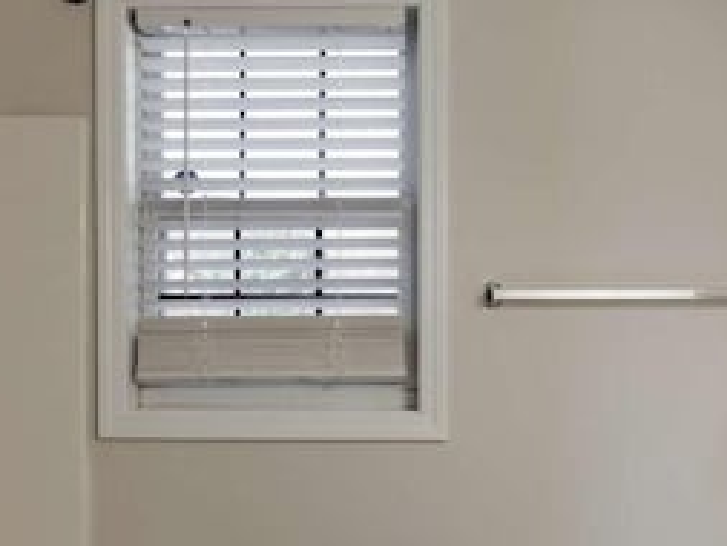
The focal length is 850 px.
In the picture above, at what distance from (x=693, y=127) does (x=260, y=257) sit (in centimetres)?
101

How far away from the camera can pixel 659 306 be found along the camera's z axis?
6.08 feet

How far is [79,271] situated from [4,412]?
35cm

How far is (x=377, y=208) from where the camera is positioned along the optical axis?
196 cm

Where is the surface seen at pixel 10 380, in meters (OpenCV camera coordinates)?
(-0.78, 0.24, 1.89)

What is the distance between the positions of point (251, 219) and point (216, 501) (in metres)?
0.64

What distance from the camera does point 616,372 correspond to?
1.85 m

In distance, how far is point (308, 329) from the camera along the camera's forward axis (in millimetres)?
1915

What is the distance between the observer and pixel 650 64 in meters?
1.89

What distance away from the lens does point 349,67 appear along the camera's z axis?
77.7 inches

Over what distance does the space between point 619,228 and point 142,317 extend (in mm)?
1093

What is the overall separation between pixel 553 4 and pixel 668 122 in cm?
36

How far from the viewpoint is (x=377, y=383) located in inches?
75.6

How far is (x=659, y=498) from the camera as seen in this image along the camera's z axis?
183 cm

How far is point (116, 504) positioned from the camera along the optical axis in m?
1.88

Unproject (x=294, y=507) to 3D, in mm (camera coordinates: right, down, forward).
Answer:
(-151, 525, 1859)

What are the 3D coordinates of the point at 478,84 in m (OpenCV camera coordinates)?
(0.26, -0.41, 1.90)

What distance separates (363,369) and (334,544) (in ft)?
1.29
